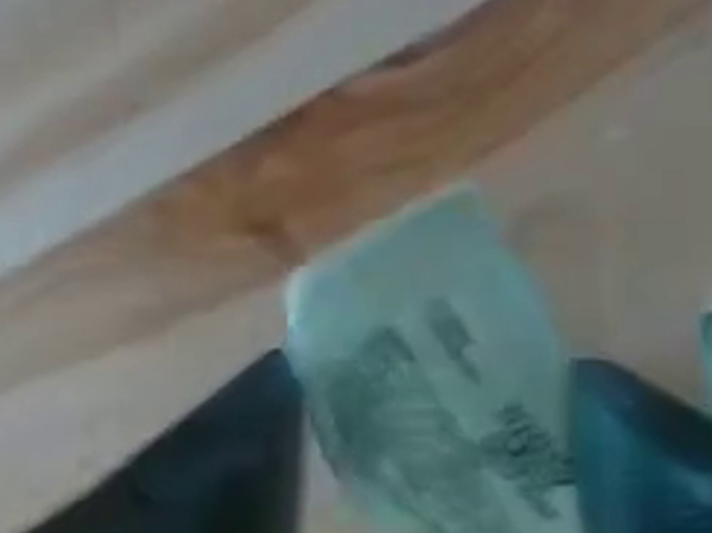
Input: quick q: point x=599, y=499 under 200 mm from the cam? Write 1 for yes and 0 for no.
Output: 1
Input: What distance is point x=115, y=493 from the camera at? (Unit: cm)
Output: ~7.2 cm
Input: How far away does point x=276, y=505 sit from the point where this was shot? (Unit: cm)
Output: ~8.6 cm
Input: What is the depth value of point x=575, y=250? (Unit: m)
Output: ~0.102 m
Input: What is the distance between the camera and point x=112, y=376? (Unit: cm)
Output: ~11.3 cm
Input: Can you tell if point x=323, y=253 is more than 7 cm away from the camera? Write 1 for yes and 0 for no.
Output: 1
